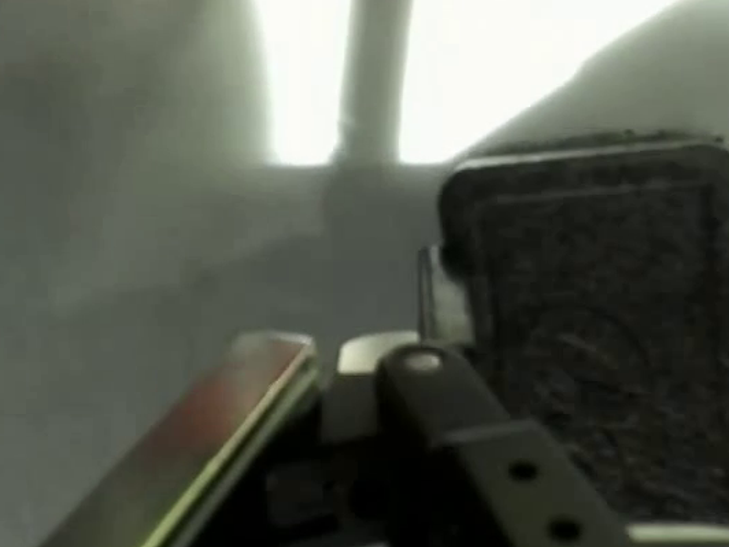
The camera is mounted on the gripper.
How far are the eraser at 599,300 and the point at 328,390 from each other?
53 millimetres
Need depth of the eraser at 599,300 from the camera.
159 millimetres
Camera-to-point at 500,458 range?
99 millimetres
What's the camera's distance to the point at 328,390?
130 millimetres
distance camera the point at 617,443
153 millimetres
